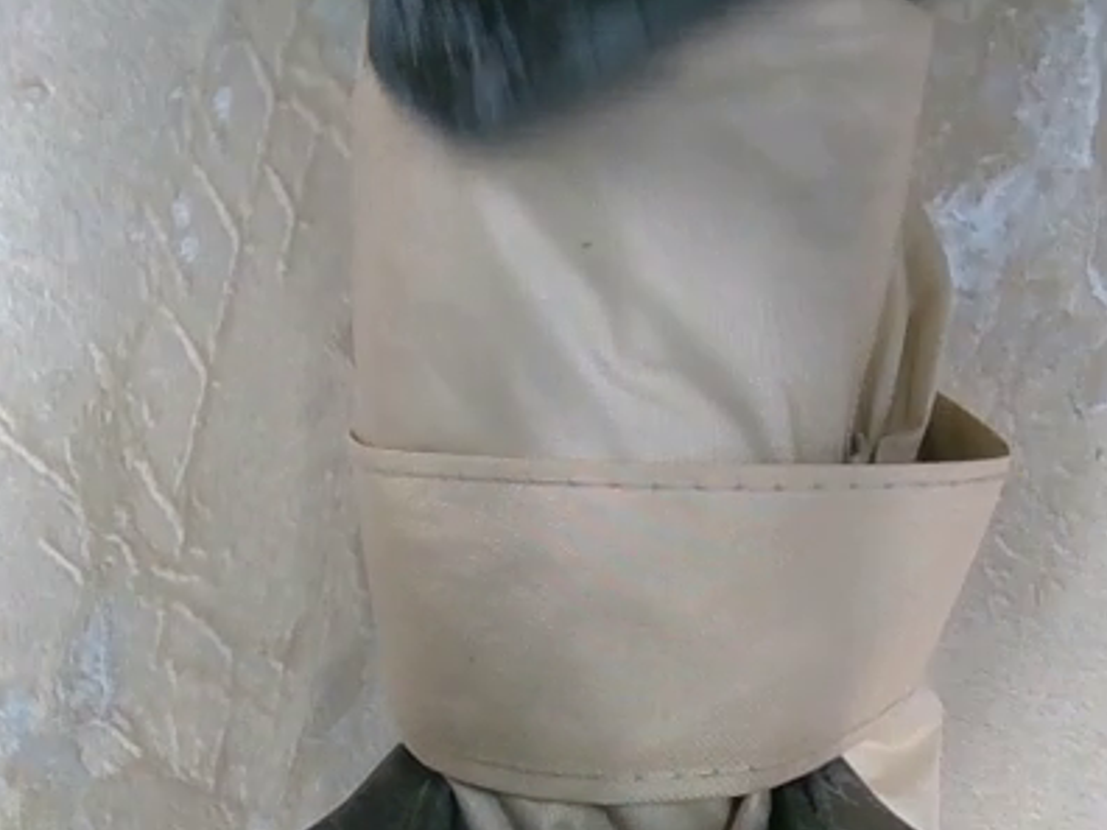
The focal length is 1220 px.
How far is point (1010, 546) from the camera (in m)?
0.176
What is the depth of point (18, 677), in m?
0.152
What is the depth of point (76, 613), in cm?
15.1
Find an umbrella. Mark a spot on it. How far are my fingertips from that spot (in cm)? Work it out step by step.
Where the fingertips would meet: at (623, 800), depth ≈ 14.8 cm
Umbrella: at (677, 476), depth ≈ 10.3 cm
Forward = object depth - fingertip depth = 10.3 - 14.8 = -4.5 cm
Right of the fingertips ≈ 0.5 cm
Down from the fingertips ≈ -3.5 cm
Total distance = √(forward² + right² + down²) = √((-4.5)² + 0.5² + (-3.5)²) = 5.7 cm
